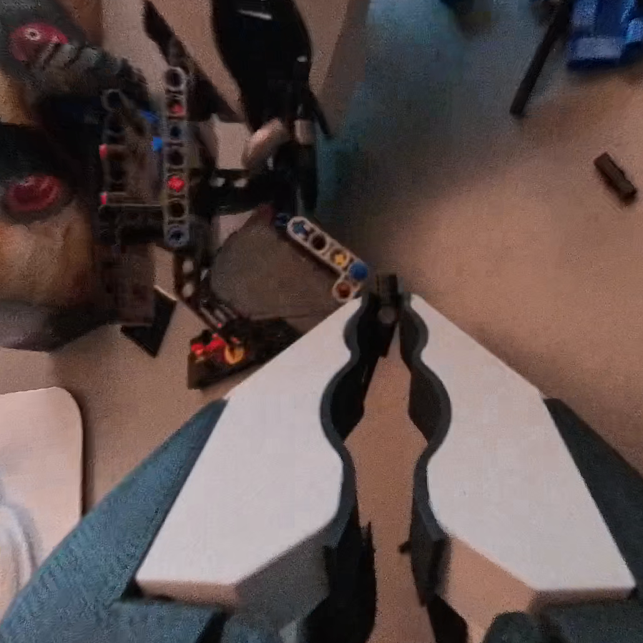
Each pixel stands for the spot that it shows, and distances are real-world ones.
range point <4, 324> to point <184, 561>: 0.265 m.
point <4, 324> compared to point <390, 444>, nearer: Point <390, 444>.
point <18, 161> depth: 0.283 m.
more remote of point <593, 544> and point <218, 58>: Point <218, 58>.
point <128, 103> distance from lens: 0.187 m.
